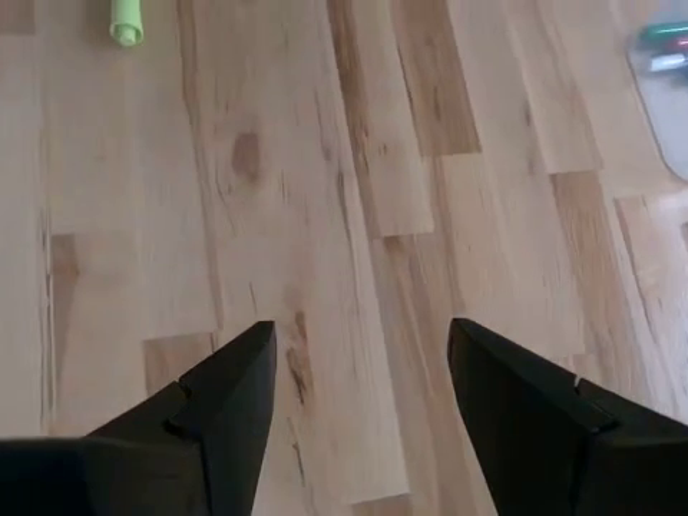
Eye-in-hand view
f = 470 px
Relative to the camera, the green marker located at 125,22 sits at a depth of 268 millimeters.
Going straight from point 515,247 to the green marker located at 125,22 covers 275 millimeters.
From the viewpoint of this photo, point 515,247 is 301 millimeters away.
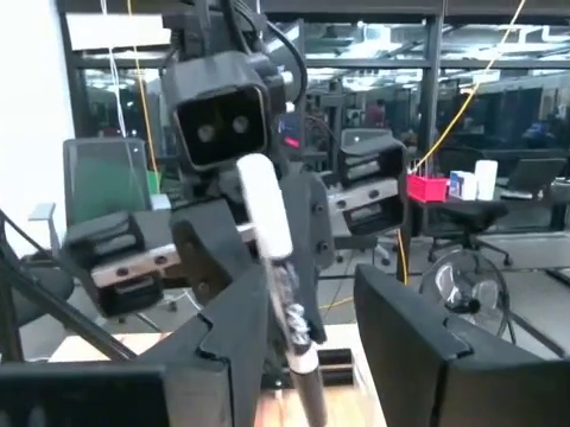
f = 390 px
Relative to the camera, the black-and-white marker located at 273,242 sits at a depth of 119 millimeters.
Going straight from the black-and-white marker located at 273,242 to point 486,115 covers 4271 millimeters.
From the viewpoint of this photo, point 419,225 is 3418 millimeters away.
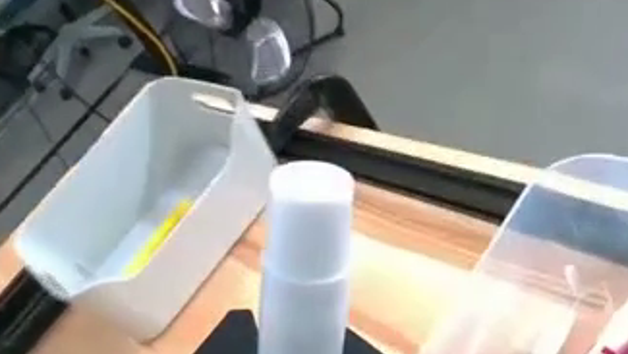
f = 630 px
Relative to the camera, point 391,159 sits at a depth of 443 millimeters.
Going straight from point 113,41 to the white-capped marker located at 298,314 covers 3401 millimeters.
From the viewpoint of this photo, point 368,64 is 2118 millimeters away.
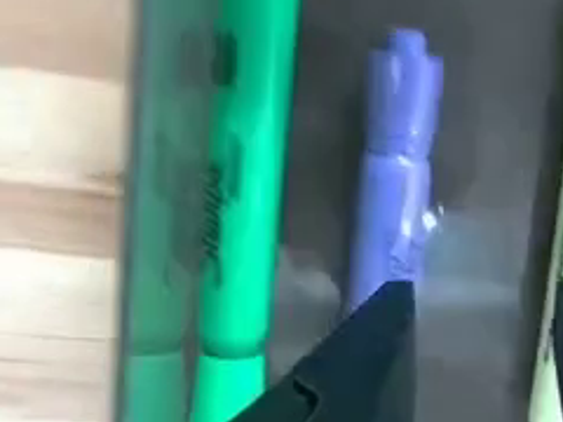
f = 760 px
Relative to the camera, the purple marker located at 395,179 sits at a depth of 185 millimeters.
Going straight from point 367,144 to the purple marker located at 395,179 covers 12 millimeters.
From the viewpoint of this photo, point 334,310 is 203 millimeters away.
